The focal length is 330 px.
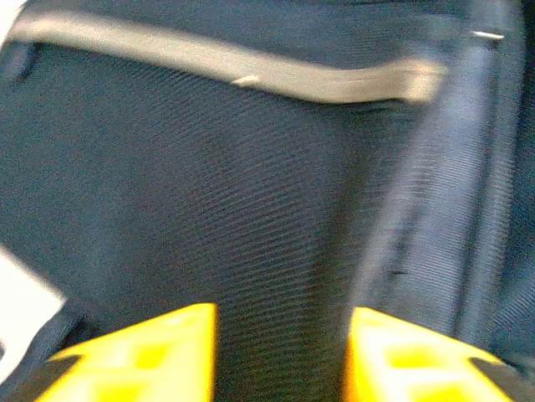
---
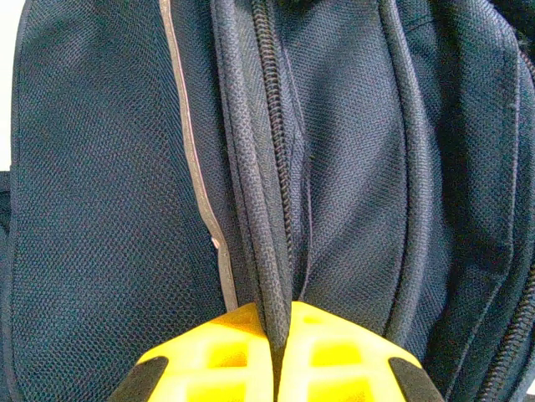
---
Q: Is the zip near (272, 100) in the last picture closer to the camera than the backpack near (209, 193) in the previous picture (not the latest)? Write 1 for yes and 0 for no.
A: 1
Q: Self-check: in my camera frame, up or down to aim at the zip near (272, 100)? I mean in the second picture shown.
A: up
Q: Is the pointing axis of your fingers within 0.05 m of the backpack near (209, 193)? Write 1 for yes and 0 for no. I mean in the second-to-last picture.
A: 1
